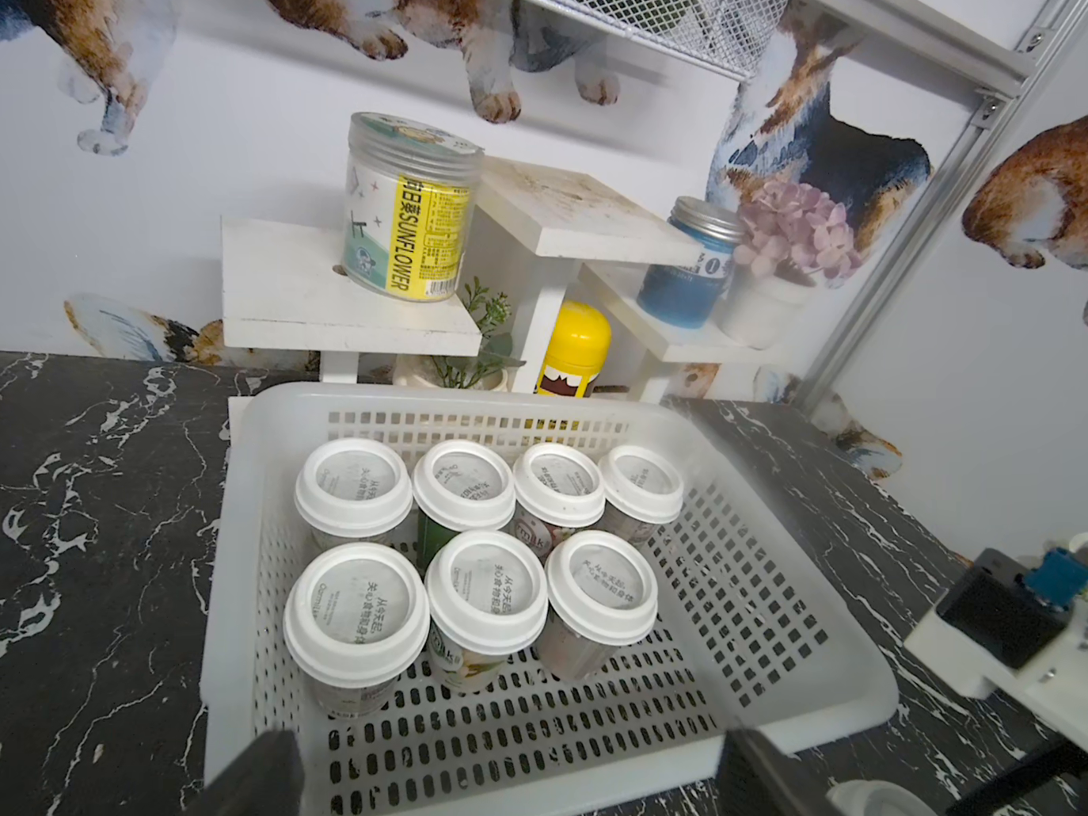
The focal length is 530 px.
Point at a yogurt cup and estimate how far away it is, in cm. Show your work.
Location: (359, 612)
Opposite edges: (320, 554), (393, 685)
Size in pixels = √((393 − 320)² + (685 − 554)²) = 150 px
Actual size ≈ 7.1 cm
Distance from the camera = focal length × actual size / size in pixels = 530 × 7.1 / 150 = 25.1 cm
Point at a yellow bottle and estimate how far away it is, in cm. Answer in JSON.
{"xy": [580, 334], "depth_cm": 47.3}
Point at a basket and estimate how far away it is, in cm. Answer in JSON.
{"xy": [448, 770], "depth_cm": 29.5}
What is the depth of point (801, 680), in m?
0.332
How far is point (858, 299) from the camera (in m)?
0.738
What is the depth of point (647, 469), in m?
0.430
